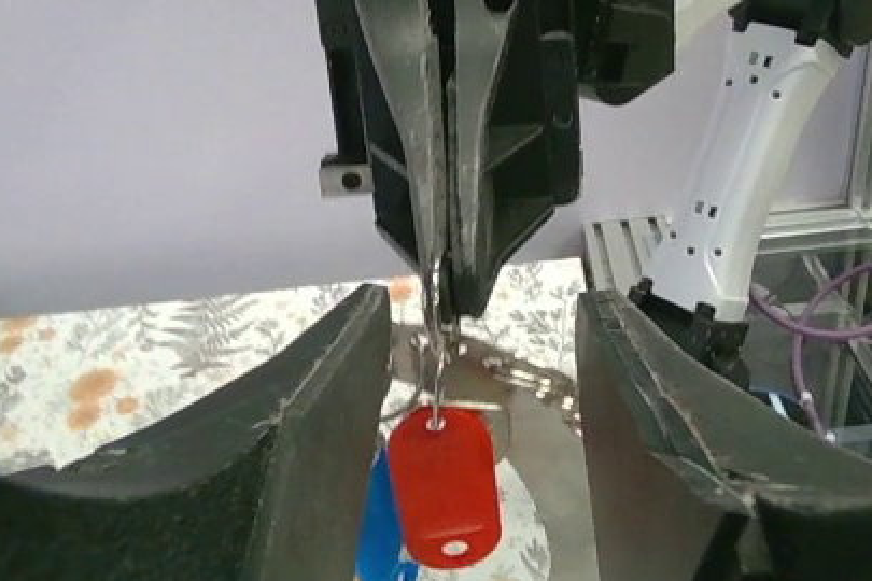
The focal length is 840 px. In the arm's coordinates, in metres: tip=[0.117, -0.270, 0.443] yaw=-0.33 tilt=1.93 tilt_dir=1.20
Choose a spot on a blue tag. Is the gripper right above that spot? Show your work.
Blue tag: at (380, 567)
Spot straight below the gripper: (498, 445)
Gap right in the picture ≈ -0.028 m
Gap up in the picture ≈ -0.004 m
Picture right, in the arm's axes = (cos(yaw), sin(yaw)) = (cos(-0.33), sin(-0.33)) = (0.946, -0.324)
Picture up, in the arm's axes = (-sin(yaw), cos(yaw)) = (0.324, 0.946)
Move = gap right × picture right + gap up × picture up = -0.028 × (0.946, -0.324) + (-0.004) × (0.324, 0.946) = (-0.028, 0.005) m
Goal = tip + move = (0.117, -0.270) + (-0.028, 0.005) = (0.089, -0.265) m
Length of the move = √((-0.028)² + 0.005²) = 0.028 m
Lined up (within 0.02 m)? 0.028 ≥ 0.02, so no
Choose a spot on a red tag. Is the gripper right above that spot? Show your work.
Red tag: at (442, 468)
Spot straight below the gripper: (498, 445)
Gap right in the picture ≈ -0.011 m
Gap up in the picture ≈ -0.001 m
Picture right, in the arm's axes = (cos(yaw), sin(yaw)) = (cos(-0.33), sin(-0.33)) = (0.946, -0.324)
Picture up, in the arm's axes = (-sin(yaw), cos(yaw)) = (0.324, 0.946)
Move = gap right × picture right + gap up × picture up = -0.011 × (0.946, -0.324) + (-0.001) × (0.324, 0.946) = (-0.011, 0.003) m
Goal = tip + move = (0.117, -0.270) + (-0.011, 0.003) = (0.106, -0.267) m
Length of the move = √((-0.011)² + 0.003²) = 0.011 m
Lined up (within 0.02 m)? 0.011 < 0.02, so yes
